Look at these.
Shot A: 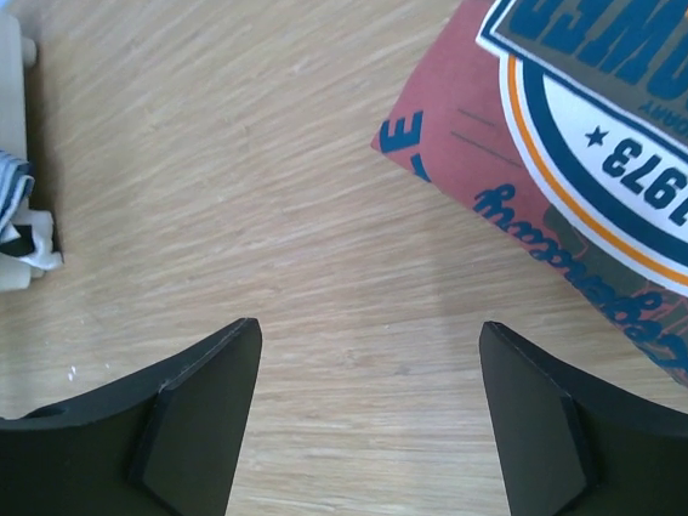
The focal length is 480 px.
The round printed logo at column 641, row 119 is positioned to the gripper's right.
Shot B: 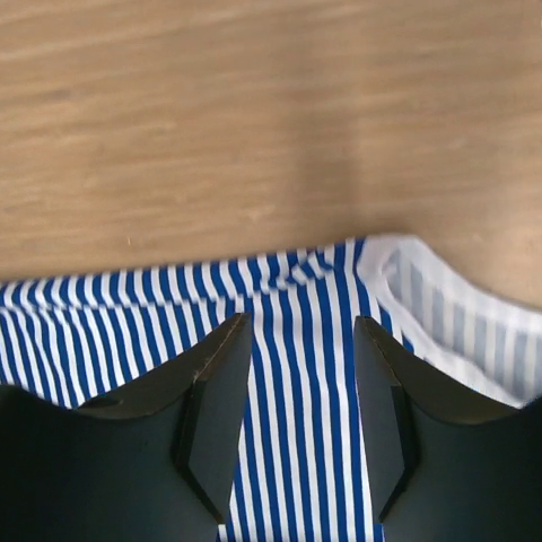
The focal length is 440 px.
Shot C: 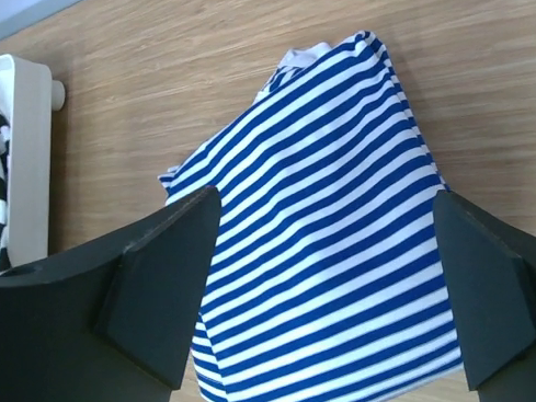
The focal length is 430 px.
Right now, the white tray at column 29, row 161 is 358 mm from the gripper tips.
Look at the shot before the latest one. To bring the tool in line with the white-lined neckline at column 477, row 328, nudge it right.
